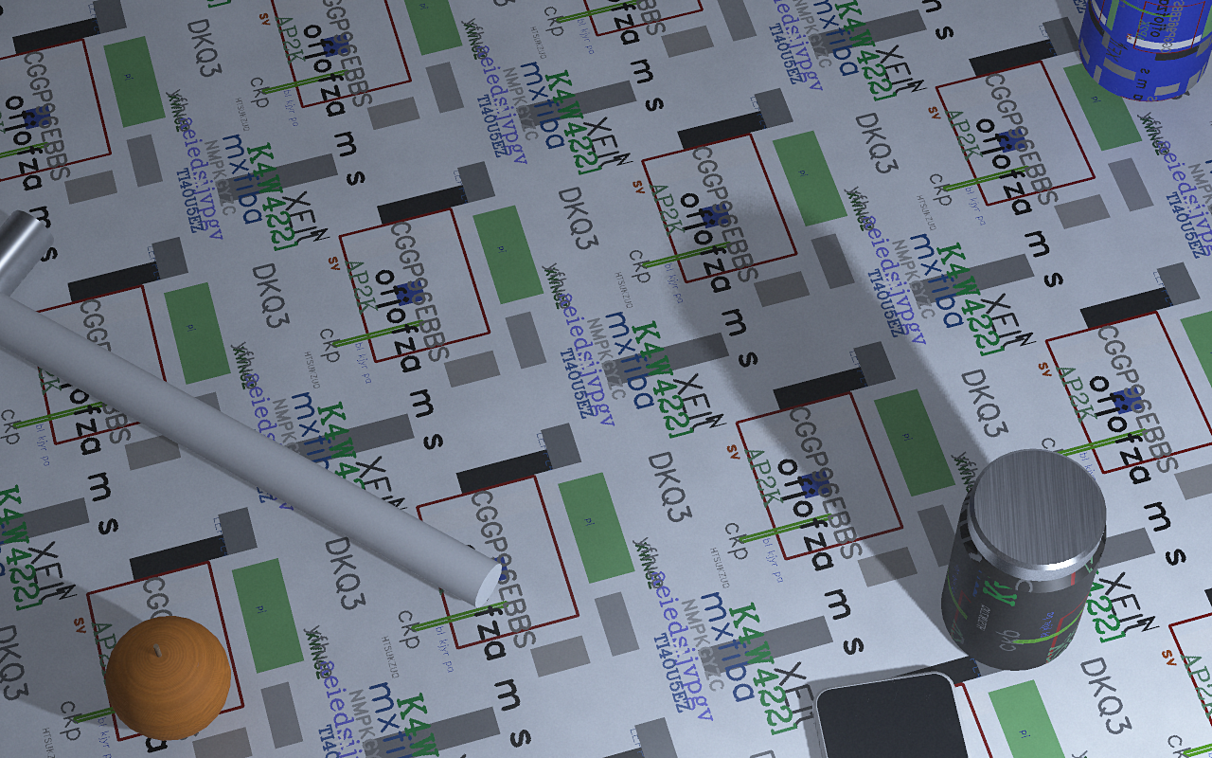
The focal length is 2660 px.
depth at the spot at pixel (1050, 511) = 4.0 feet
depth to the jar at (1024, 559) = 4.0 feet
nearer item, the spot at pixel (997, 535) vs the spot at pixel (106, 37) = the spot at pixel (997, 535)
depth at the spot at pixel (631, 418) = 4.5 feet
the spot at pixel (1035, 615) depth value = 4.1 feet
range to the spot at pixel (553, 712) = 4.3 feet
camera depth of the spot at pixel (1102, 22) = 4.7 feet
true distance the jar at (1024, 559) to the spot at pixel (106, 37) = 2.0 feet
